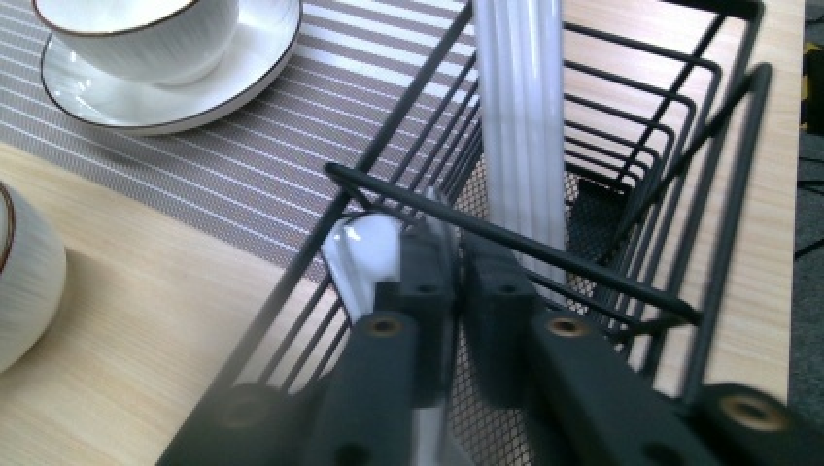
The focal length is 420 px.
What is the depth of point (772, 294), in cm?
21.9
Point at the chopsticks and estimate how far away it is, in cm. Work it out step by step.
Location: (521, 125)
Edges: (482, 126), (561, 123)
Size in pixels = sqrt((561 - 482)^2 + (126 - 123)^2) = 79 px
True size ≈ 2.7 cm
Depth = focal length * true size / size in pixels = 420 * 2.7 / 79 = 14.4 cm
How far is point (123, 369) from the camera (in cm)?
21.9
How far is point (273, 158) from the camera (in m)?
0.278
